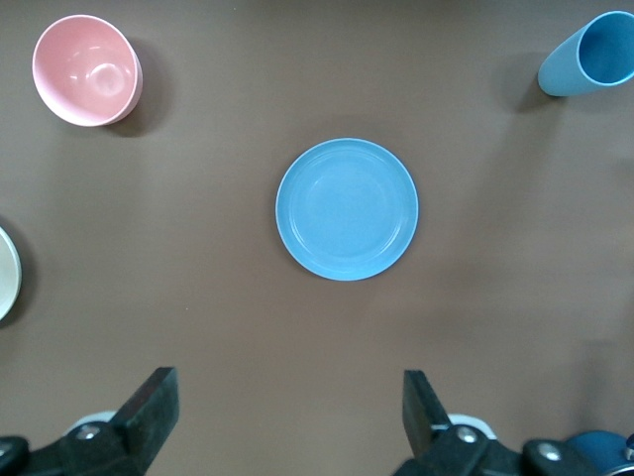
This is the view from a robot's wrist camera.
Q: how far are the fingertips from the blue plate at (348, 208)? My estimate: 40.4 centimetres.
